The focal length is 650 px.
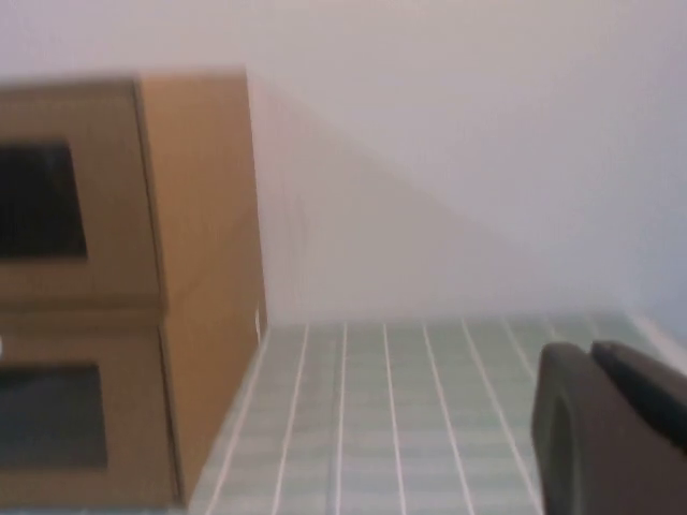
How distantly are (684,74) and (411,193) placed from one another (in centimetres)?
29.3

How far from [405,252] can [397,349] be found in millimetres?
112

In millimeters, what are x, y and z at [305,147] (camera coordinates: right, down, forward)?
(-31, -135, 703)

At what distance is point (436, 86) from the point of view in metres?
0.675

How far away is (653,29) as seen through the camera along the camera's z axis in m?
0.642

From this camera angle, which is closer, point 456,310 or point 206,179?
point 206,179

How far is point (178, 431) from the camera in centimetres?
47.3

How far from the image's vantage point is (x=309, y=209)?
2.381ft

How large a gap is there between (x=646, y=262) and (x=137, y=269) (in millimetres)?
552

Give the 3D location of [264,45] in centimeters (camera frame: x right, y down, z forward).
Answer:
(-7.1, -23.4, 67.2)

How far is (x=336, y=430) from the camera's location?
0.556m

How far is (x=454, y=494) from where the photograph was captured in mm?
468

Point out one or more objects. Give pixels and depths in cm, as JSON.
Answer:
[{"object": "pale wall", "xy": [450, 141], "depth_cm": 69.2}]

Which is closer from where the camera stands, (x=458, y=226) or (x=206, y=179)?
(x=206, y=179)

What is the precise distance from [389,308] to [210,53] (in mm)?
342

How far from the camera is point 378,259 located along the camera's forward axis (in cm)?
73.9

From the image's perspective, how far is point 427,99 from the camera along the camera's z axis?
0.680m
